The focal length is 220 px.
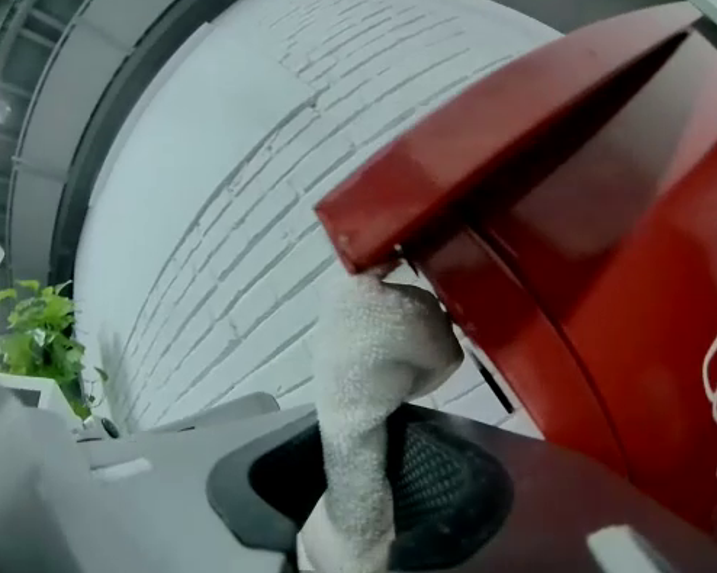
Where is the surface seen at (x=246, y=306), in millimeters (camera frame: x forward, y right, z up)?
(365, -200, -35)

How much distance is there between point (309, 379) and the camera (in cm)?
31.1

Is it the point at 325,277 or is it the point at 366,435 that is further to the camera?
the point at 325,277

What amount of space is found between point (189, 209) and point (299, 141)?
13.15 inches

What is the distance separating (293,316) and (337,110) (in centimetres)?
36.9

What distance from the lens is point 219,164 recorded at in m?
0.430

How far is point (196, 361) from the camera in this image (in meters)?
0.411

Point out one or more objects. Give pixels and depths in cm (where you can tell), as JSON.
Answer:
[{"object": "white cloth", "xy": [366, 366], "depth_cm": 7.3}, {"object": "red fire extinguisher box", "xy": [603, 237]}]

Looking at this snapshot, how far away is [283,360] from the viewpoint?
1.081ft

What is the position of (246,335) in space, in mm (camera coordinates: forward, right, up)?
(361, -201, -86)

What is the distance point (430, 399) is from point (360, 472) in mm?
217

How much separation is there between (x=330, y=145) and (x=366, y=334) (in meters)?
0.366

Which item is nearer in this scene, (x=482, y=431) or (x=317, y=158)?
(x=482, y=431)

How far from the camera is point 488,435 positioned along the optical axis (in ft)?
0.188

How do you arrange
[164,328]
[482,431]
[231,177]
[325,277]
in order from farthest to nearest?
[164,328] > [231,177] > [325,277] > [482,431]

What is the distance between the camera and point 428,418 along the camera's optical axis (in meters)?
0.076

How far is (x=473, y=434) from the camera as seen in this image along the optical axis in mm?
60

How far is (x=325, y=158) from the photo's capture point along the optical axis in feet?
1.096
